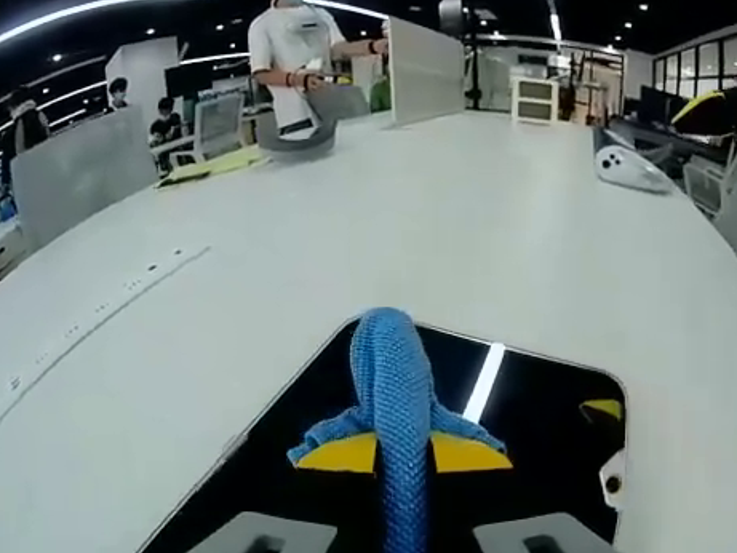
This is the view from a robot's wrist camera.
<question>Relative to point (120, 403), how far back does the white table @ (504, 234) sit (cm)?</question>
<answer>About 13.5 centimeters</answer>
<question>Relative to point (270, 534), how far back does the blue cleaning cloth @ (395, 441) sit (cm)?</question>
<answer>About 4.3 centimeters</answer>
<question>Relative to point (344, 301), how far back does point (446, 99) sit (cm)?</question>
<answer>About 104.8 centimeters</answer>
